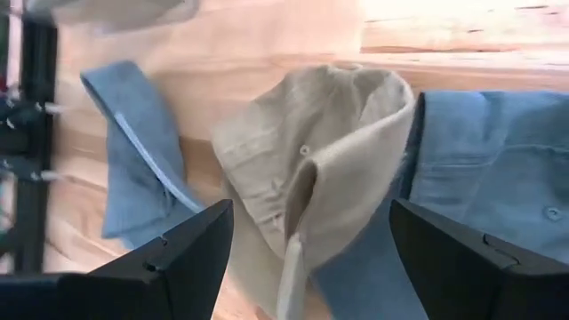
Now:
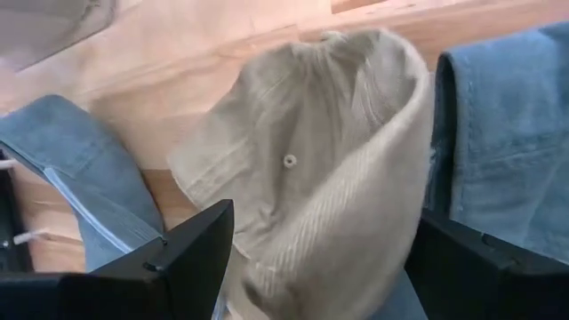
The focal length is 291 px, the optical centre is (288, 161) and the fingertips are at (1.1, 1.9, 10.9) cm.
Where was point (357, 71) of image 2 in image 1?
[370, 94]
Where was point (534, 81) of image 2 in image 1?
[471, 121]
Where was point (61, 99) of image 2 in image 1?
[136, 66]
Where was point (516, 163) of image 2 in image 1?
[455, 170]
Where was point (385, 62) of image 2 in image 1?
[390, 92]
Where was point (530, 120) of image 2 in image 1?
[464, 144]
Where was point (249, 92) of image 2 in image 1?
[289, 93]
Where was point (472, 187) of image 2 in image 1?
[425, 181]
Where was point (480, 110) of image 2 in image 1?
[436, 132]
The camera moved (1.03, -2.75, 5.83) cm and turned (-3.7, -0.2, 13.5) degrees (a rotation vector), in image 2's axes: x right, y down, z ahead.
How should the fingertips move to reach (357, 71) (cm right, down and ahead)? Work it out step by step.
Same point in image 1: (370, 94)
Lens distortion: small
With the camera's turn undone = (370, 94) rotated by (3.7, 0.2, -13.5) degrees = (352, 56)
Shift in y = 56 - 71 = -15 px
Pixels from centre = 56 - 161 = -105 px
Depth = (focal length × move down - pixels from centre × move ahead) / shift = (291 × (-2.75) - (-105) × 5.83) / (-15) = (-800.25 - (-612.15)) / (-15) = -188.1 / (-15) = 12.5 cm
Right of the camera = (x - centre x) × depth / focal length = (357 - 288) × 12.5 / 291 = 3.0 cm
Down from the camera = (y - centre y) × depth / focal length = (71 - 161) × 12.5 / 291 = -3.9 cm
Offset = (right, down, depth) - fingertips = (3.0, -3.9, 12.5) - (1.1, 1.9, 10.9) = (1.9, -5.8, 1.6) cm
Between the fingers? no
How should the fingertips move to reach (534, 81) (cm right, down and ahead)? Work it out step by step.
Same point in image 1: (471, 121)
Lens distortion: small
With the camera's turn undone = (471, 121) rotated by (3.7, 0.2, -13.5) degrees = (458, 59)
Shift in x = 458 - 534 = -76 px
Pixels from centre = 458 - 288 = 170 px
Depth = (focal length × move right - pixels from centre × move ahead) / shift = (291 × 1.03 - 170 × 5.83) / (-76) = (299.73 - 991.1) / (-76) = -691.37 / (-76) = 9.1 cm
Right of the camera = (x - centre x) × depth / focal length = (534 - 288) × 9.1 / 291 = 7.7 cm
Down from the camera = (y - centre y) × depth / focal length = (81 - 161) × 9.1 / 291 = -2.5 cm
Offset = (right, down, depth) - fingertips = (7.7, -2.5, 9.1) - (1.1, 1.9, 10.9) = (6.6, -4.4, -1.8) cm
Between the fingers? no
